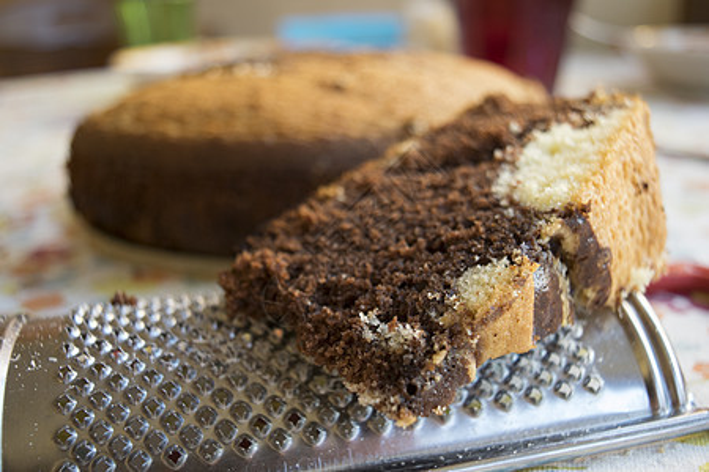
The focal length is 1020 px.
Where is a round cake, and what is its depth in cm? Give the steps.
Position in the image: (257, 137)
Endpoints: (73, 194), (536, 85)
Span in pixels = √((536 − 73)² + (194 − 85)²) = 476 px
Real span ≈ 22.0 cm
Depth = focal length × real span / span in pixels = 1020 × 22.0 / 476 = 47.1 cm
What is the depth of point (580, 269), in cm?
34.7
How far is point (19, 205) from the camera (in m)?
0.56
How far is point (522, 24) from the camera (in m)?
0.66
